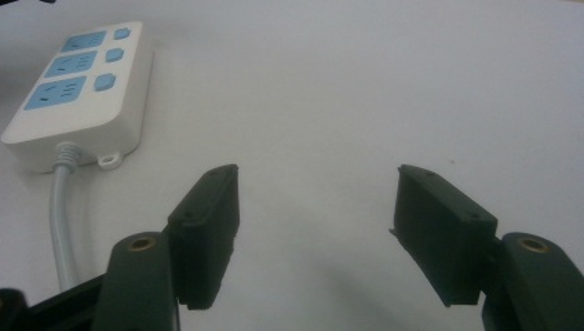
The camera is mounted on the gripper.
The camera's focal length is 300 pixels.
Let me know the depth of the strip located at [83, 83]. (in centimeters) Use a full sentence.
In this image, the depth of the strip located at [83, 83] is roughly 21.1 centimeters.

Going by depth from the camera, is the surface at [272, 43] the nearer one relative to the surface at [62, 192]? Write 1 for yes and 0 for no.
0

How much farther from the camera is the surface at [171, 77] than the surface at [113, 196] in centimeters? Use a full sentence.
The depth of the surface at [171, 77] exceeds that of the surface at [113, 196] by 8.1 centimeters.

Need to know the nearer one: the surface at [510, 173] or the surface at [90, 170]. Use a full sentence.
Of the surface at [510, 173] and the surface at [90, 170], nearest the camera position is the surface at [510, 173].

